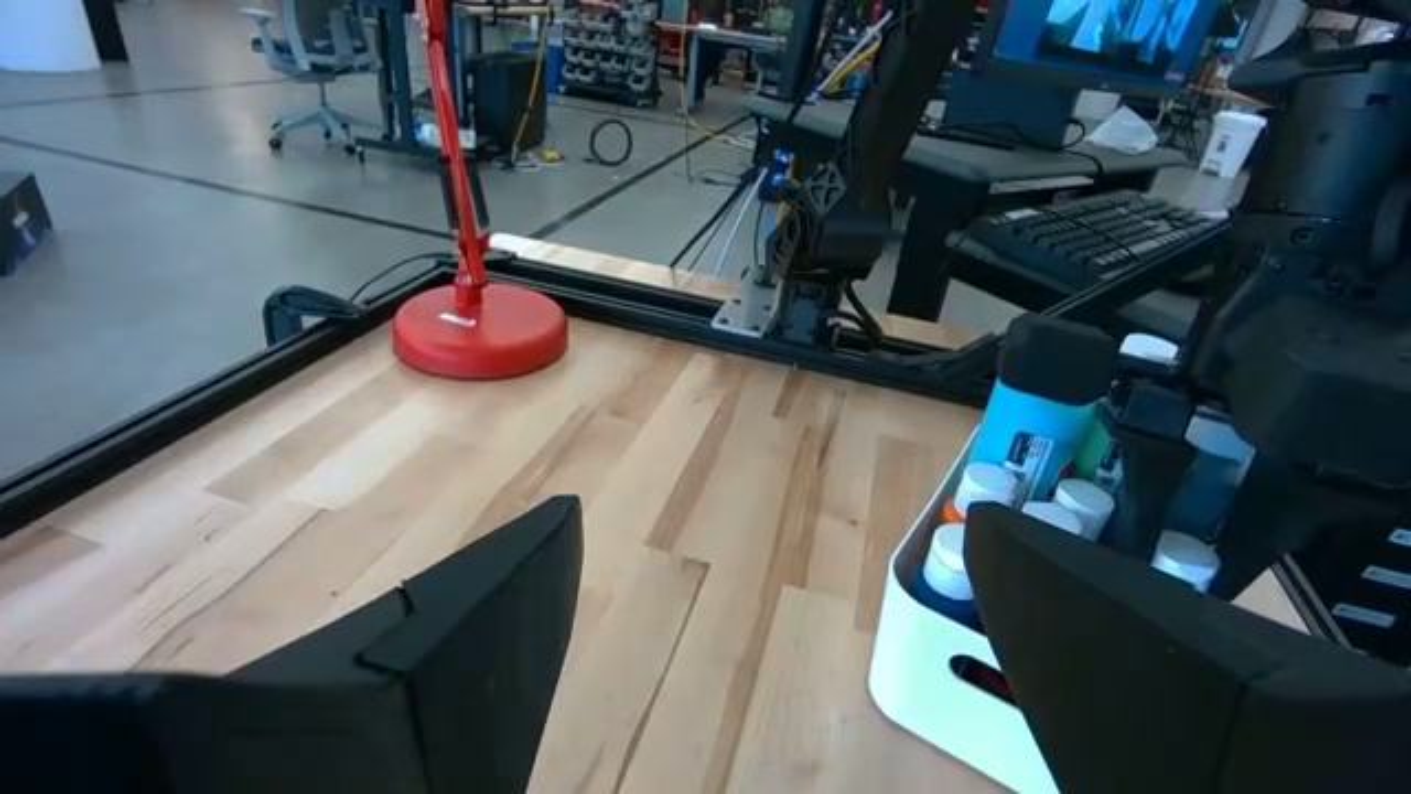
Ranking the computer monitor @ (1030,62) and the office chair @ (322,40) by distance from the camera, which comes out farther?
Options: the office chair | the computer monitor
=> the office chair
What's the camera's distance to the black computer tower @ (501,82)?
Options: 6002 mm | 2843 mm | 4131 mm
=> 4131 mm
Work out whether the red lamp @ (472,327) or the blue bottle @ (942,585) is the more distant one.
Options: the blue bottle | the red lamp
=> the red lamp
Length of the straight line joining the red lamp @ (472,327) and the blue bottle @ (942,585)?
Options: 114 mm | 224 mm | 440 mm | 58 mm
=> 440 mm
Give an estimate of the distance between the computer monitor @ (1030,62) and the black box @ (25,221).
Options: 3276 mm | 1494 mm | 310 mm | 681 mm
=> 3276 mm
